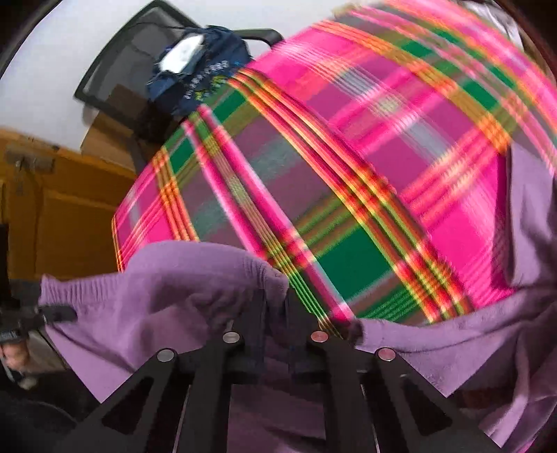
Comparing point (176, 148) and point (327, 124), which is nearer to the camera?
point (327, 124)

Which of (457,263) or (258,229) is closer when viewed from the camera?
(457,263)

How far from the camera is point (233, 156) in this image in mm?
185

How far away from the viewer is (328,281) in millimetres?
140

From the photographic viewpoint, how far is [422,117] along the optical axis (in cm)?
11.9

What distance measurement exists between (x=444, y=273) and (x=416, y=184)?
63 millimetres

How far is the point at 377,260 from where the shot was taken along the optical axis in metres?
0.129

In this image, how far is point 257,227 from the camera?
0.166 m

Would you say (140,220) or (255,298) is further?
(140,220)

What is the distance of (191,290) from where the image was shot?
4.96 inches

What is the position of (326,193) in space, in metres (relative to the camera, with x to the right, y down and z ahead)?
(0.036, -0.032, 0.147)

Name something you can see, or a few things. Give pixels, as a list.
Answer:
- wooden cabinet (52, 209)

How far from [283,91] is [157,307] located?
0.708 feet

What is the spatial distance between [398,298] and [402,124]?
5.00 inches

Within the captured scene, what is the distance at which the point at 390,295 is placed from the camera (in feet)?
0.401

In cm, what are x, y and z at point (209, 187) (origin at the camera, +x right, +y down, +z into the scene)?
(-6.3, -4.8, 19.2)

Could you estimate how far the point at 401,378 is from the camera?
53mm

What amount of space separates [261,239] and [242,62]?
572 mm
